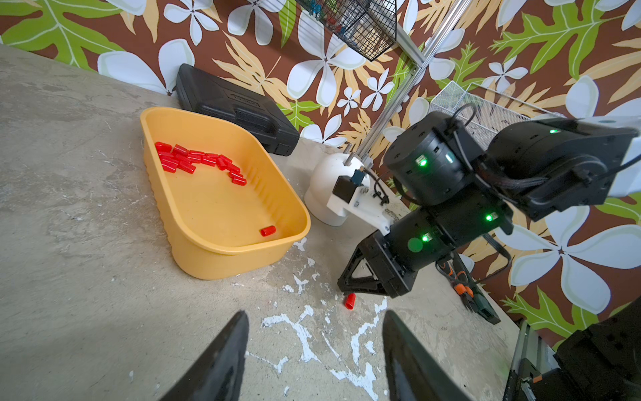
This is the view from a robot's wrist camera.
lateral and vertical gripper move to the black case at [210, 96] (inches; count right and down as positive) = [-7.9, -2.2]
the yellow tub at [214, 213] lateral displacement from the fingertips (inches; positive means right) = -5.5
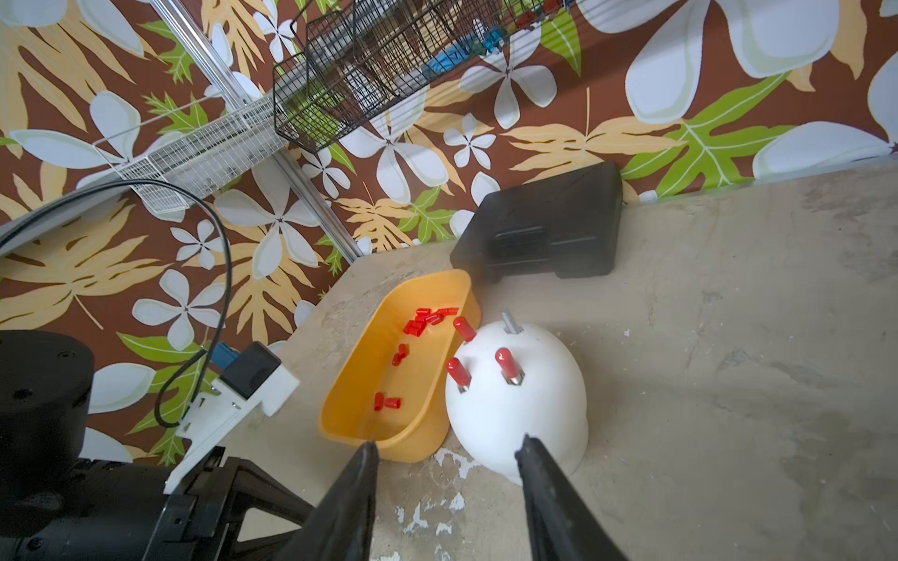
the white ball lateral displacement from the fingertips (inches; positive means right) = 1.3
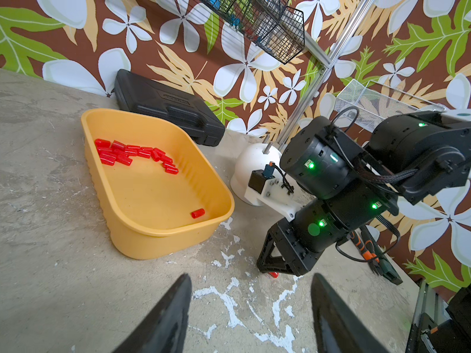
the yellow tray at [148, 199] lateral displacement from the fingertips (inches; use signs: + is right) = -6.4
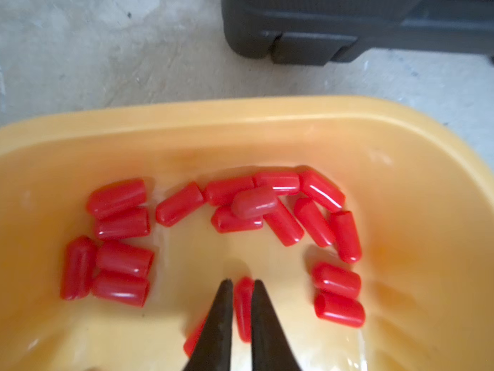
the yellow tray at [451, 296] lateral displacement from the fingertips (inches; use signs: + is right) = 2.5
